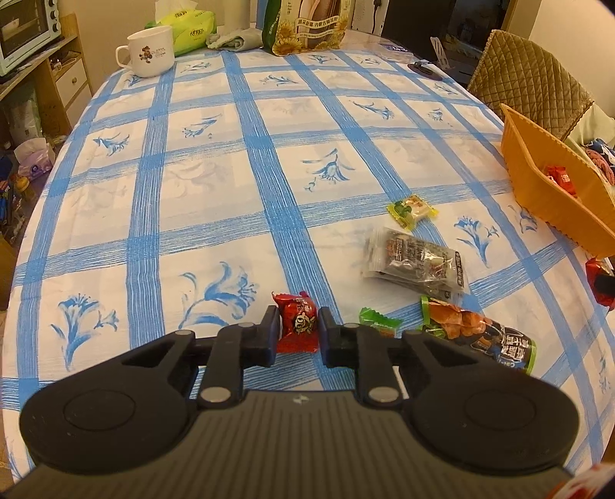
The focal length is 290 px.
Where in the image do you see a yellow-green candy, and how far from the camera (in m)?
(411, 209), 0.237 m

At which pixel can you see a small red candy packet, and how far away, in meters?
[298, 320], 0.143 meters

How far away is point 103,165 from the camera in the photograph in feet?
0.83

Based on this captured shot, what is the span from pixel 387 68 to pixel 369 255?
1.600 feet

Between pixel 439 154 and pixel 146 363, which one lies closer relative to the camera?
pixel 146 363

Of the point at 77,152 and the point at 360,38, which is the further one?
the point at 360,38

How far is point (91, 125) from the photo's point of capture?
30.1cm

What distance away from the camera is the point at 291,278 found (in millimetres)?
201

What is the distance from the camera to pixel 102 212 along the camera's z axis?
0.22 metres

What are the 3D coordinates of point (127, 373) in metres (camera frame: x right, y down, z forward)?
(-0.046, 0.035, 0.060)

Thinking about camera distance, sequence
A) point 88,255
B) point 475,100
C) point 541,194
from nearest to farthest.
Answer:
point 88,255 < point 541,194 < point 475,100

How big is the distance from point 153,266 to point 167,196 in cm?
7.3

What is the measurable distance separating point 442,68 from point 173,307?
659 mm

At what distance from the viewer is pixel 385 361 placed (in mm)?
74

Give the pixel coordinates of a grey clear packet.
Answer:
[416, 263]

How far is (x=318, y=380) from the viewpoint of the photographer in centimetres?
16.1

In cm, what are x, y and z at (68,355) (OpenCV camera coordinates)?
(-16.6, 8.1, 14.3)

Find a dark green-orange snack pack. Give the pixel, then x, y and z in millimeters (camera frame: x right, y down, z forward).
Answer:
(477,338), at (122, 66, 162)

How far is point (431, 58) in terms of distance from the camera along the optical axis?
2.911ft

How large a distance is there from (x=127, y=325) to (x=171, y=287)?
4.4 centimetres

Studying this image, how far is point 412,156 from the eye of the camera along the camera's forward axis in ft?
1.00

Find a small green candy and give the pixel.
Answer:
[378,324]
